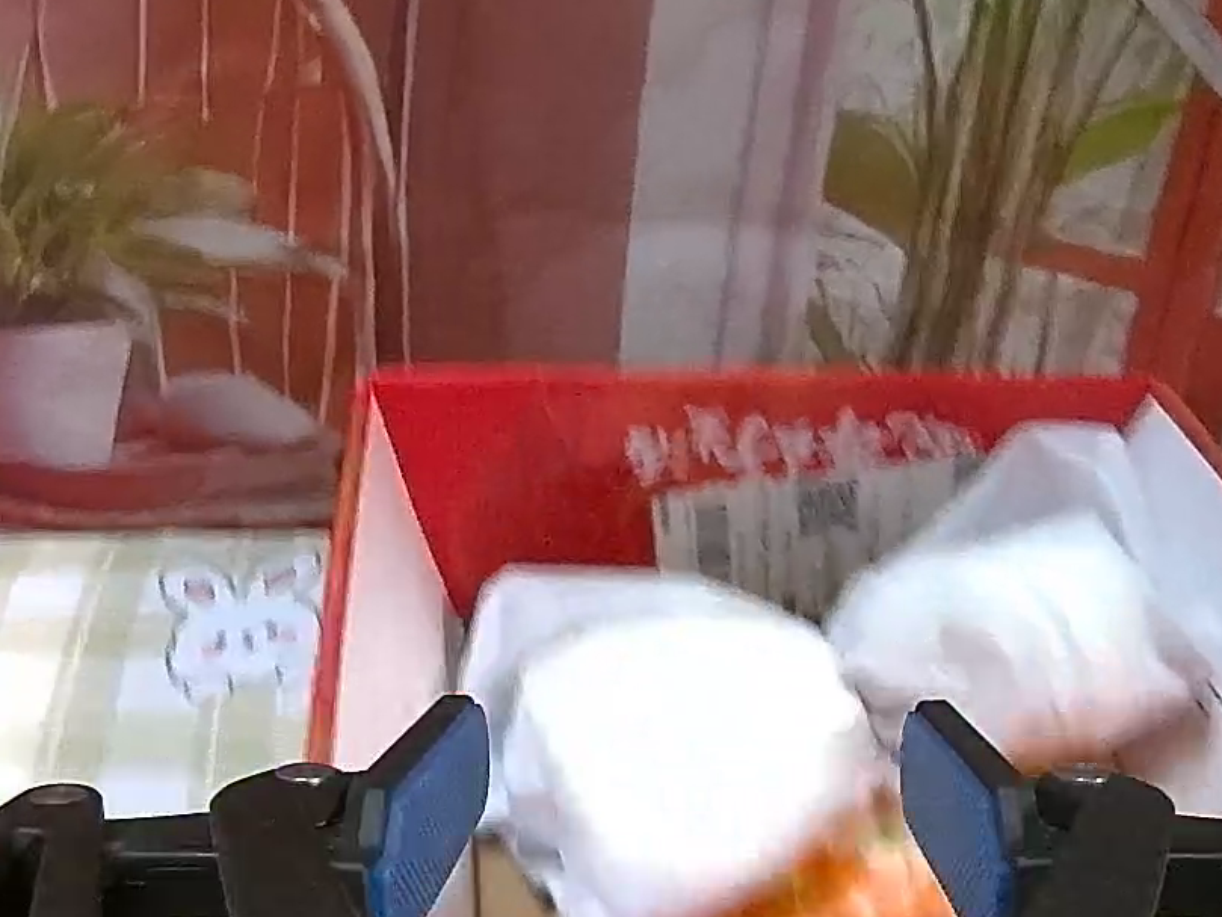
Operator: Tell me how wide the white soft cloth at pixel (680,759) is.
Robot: 11.8cm
